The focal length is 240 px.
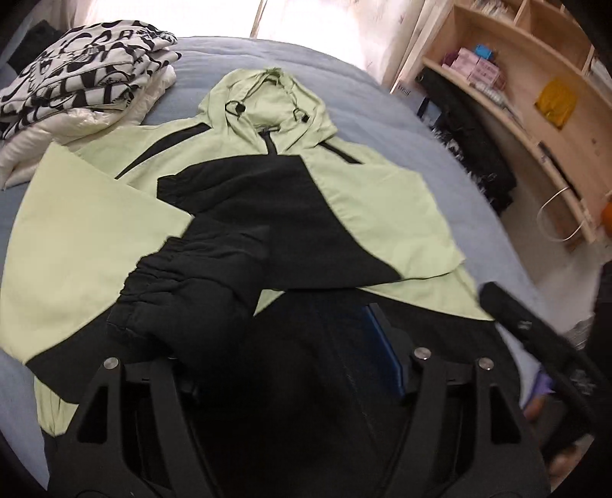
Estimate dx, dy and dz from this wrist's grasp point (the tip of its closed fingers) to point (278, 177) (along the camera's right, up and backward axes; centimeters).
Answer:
(-2.5, 11.1, -13.3)

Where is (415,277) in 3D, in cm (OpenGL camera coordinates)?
(15.8, -4.6, -29.6)

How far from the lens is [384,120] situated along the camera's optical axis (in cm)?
56.9

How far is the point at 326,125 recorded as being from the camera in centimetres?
38.7

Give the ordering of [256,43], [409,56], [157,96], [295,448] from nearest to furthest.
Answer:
[295,448] → [157,96] → [256,43] → [409,56]

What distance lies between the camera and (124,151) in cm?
21.9

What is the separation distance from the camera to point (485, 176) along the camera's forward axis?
89.3 cm

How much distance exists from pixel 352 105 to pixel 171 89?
17.60 inches

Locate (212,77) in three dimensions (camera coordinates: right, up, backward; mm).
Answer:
(-203, 384, -416)

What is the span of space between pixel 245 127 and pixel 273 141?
4.7cm

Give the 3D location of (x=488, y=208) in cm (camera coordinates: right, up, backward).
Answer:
(56.1, 10.6, -53.4)

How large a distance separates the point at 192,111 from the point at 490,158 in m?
1.26

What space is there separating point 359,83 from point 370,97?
13.4 centimetres

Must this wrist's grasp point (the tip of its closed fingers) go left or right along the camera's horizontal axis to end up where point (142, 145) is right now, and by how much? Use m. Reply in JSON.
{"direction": "left", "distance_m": 0.201}

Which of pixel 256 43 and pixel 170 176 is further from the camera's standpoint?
pixel 256 43

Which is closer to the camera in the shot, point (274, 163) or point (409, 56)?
point (274, 163)

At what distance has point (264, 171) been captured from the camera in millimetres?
257

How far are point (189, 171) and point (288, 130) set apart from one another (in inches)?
7.42

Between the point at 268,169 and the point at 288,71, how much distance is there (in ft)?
1.66

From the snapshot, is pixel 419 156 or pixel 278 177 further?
pixel 419 156

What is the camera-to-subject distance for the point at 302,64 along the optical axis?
2.119 feet

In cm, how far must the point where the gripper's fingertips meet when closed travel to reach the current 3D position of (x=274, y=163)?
19.6

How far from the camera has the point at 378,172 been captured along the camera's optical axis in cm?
37.4

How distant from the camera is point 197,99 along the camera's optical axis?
0.35 meters

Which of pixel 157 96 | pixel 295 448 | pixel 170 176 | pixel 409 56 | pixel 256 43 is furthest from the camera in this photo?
pixel 409 56

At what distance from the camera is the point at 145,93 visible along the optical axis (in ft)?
0.90

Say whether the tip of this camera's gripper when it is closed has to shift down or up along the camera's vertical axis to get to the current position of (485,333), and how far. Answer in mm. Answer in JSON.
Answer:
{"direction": "down", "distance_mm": 123}
